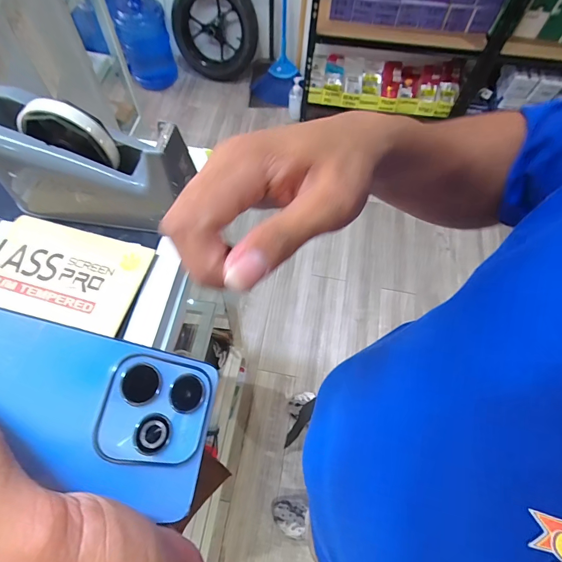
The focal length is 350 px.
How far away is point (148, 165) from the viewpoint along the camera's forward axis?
0.30m

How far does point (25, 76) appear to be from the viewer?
63.9 cm

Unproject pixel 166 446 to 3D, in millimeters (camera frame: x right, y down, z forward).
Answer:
(-54, 78, 161)

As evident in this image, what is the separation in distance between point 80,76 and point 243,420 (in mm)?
1141

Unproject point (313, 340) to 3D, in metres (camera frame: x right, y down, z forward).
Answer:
(0.129, 0.245, 1.432)

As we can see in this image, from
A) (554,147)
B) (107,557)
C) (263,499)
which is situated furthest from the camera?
(263,499)

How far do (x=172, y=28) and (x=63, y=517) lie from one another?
2019 mm

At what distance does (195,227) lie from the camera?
0.17 meters

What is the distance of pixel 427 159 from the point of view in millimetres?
266

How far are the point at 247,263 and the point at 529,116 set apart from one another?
0.30 metres

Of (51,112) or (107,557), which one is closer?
(107,557)

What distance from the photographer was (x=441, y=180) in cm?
29.2

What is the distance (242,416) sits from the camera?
1.26 metres

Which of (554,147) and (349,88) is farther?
(349,88)

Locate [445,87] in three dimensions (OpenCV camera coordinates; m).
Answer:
(0.783, -0.921, 1.755)

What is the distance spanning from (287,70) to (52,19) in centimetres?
121.0

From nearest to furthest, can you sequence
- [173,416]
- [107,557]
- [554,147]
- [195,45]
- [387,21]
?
[107,557]
[173,416]
[554,147]
[387,21]
[195,45]

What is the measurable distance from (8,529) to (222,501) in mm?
1238

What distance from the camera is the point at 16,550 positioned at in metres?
0.09

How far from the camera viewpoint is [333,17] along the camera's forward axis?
4.801 feet

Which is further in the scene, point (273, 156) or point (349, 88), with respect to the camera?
point (349, 88)

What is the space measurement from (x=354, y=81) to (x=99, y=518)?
201.8cm

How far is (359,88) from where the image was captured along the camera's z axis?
6.020 ft
